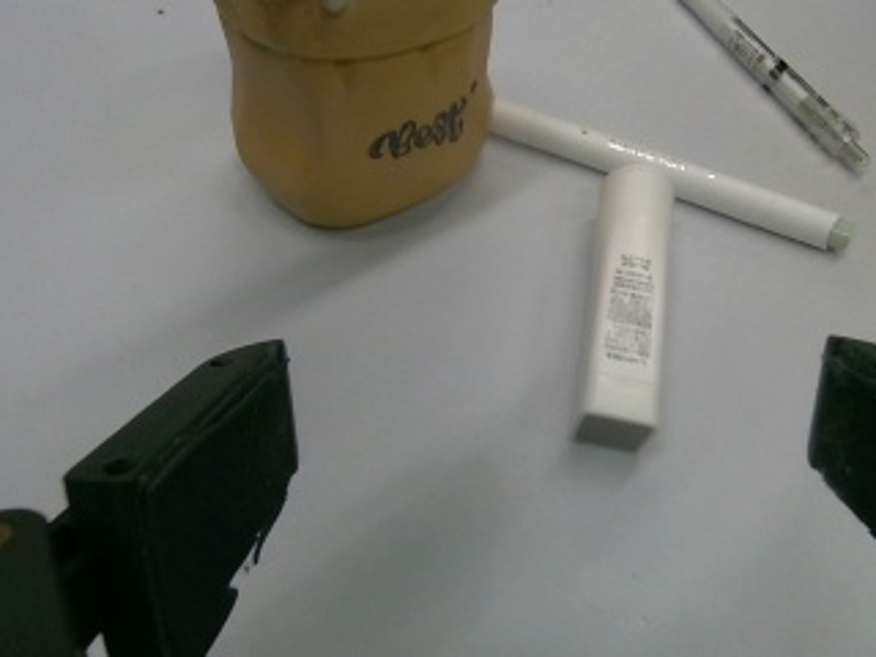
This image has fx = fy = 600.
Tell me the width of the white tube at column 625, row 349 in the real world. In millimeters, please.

~19mm

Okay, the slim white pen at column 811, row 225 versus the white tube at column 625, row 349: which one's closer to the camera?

the white tube

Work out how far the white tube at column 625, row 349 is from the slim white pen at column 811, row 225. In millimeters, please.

~96mm

